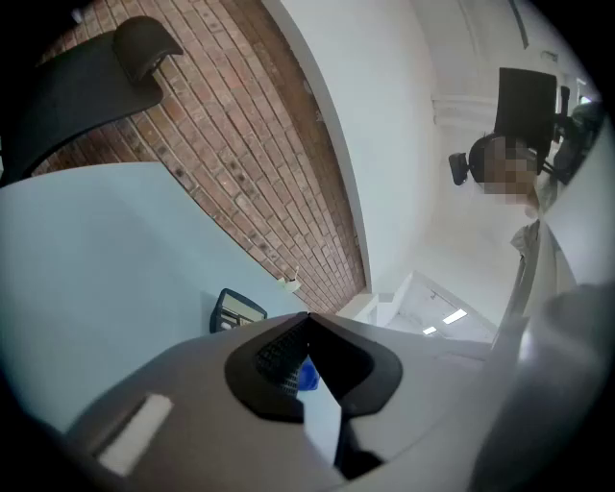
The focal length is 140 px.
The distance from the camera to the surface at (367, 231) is 95.1 cm.
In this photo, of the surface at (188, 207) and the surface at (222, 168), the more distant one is the surface at (222, 168).
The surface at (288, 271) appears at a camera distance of 92.6 cm.
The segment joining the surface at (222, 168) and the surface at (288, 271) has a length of 68.1 cm.
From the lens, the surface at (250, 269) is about 58.6 cm away.
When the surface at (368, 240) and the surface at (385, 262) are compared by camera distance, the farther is the surface at (385, 262).
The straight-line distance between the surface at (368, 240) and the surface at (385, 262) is 58.5 cm.
